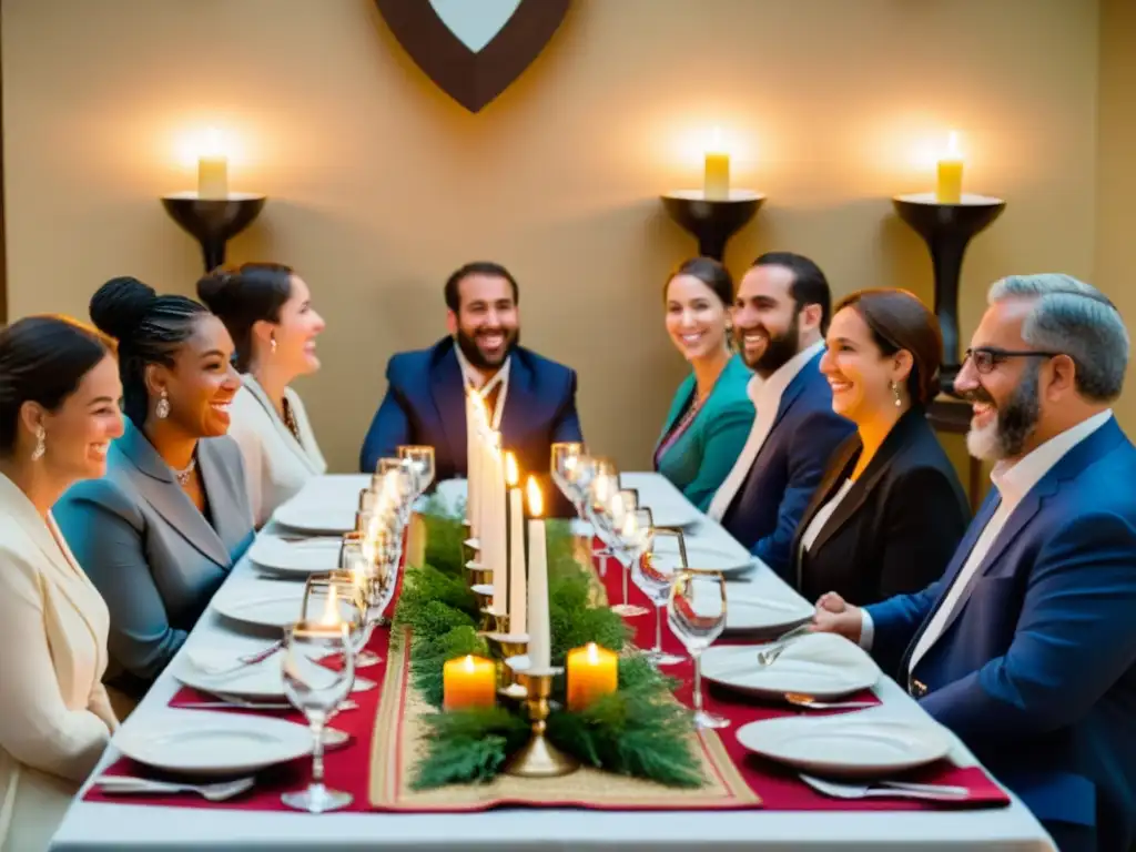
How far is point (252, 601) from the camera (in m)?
2.75
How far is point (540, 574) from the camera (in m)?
1.78
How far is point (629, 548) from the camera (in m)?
2.65
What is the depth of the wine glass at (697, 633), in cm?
212.7
